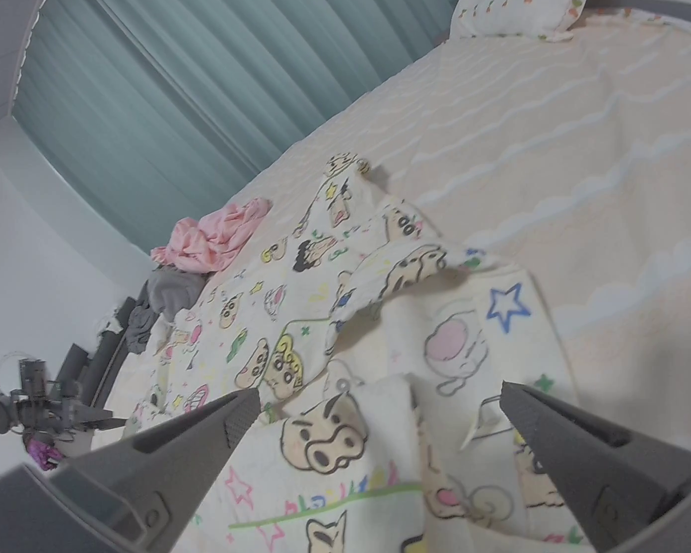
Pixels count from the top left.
1. How far is the point at (537, 279) from me, looking through this camera? I need it in centimetres.
11.8
2. What's the camera depth reading for the point at (306, 312)? I need it in centimetres.
22.6
3. Compute the depth of the point at (147, 305) in camera coordinates. I need it in centimetres.
75.5
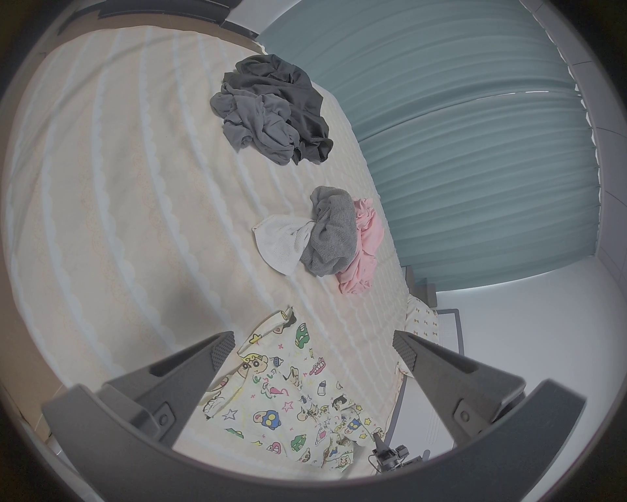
4. How far is the point at (282, 335) from me, looking through this camera? I need it in centimetres.
26.8
5. What's the camera depth reading for the point at (295, 297)? I need it in centimetres.
33.0
6. Compute the depth of the point at (282, 343) in camera coordinates. I need it in centimetres.
26.2
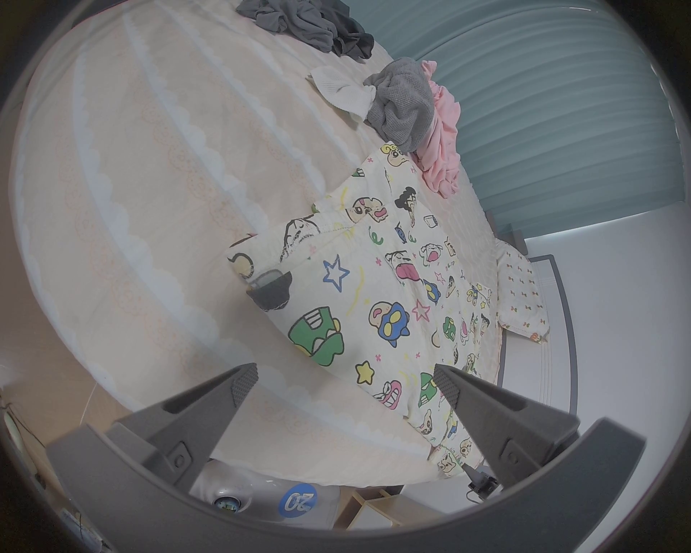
7. How far is the point at (399, 122) from me, looking through this camera? I need it in centimetres.
23.5
8. What's the camera depth reading for the point at (199, 349)? I need it in centimetres.
9.0
9. Compute the depth of the point at (257, 305) in camera coordinates. I need it in centimetres.
11.7
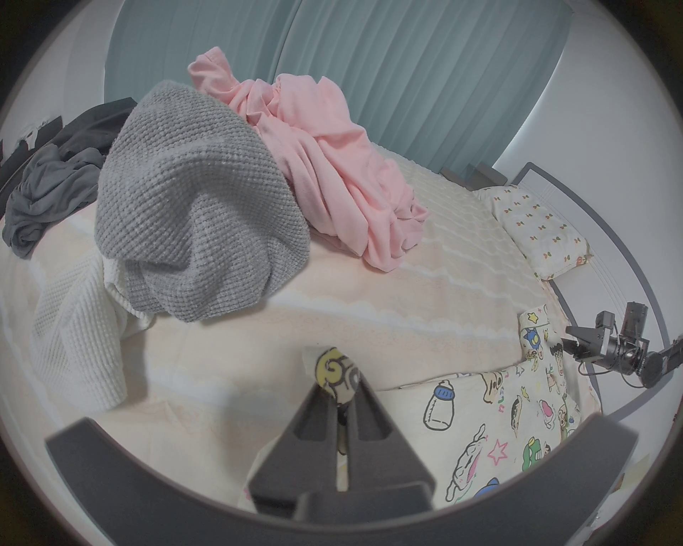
10. How far is the point at (363, 171) from me, looking through this camera? I need it in centimetres.
15.1
11. What's the camera depth reading for the point at (442, 358)? I need it in centimetres.
14.5
12. Compute the depth of the point at (194, 251) in camera coordinates. I need it in centimetres.
6.9
